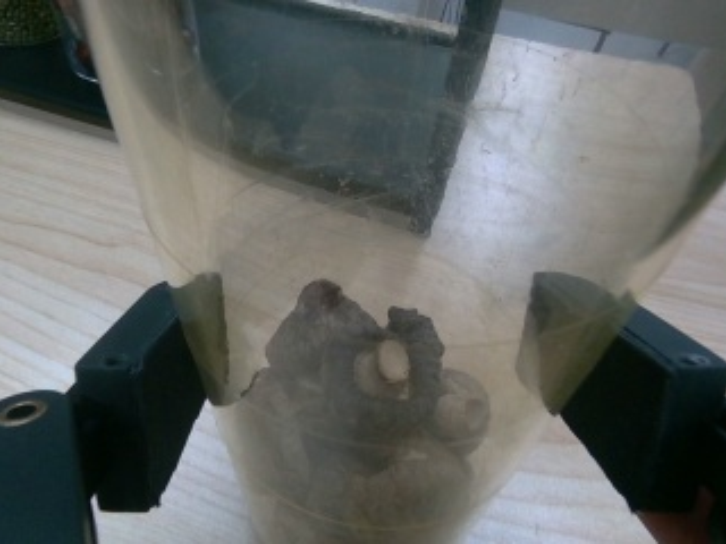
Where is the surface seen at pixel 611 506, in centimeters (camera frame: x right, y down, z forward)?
(8.0, 7.6, 16.4)

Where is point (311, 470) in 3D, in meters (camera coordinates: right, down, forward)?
(-0.008, 0.030, 0.073)

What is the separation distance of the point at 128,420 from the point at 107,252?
16.8 cm

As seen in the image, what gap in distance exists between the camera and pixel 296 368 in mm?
62

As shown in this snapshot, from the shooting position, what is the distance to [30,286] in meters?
0.19

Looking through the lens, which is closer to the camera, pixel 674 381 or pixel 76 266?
pixel 674 381

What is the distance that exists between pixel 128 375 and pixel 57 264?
17.2 centimetres

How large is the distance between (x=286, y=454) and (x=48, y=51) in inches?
13.88

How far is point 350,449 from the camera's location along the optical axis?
0.07 metres

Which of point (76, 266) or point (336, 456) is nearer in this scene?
point (336, 456)

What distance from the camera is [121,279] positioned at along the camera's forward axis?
7.95 inches

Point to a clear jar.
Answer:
(386, 259)

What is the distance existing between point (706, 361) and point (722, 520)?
21 mm

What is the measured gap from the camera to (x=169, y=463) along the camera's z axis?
7.4cm

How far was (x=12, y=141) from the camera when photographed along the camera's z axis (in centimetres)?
25.6

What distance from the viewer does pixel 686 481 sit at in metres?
0.07

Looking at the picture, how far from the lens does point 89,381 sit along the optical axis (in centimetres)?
6.4

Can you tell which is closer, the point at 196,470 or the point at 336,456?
the point at 336,456
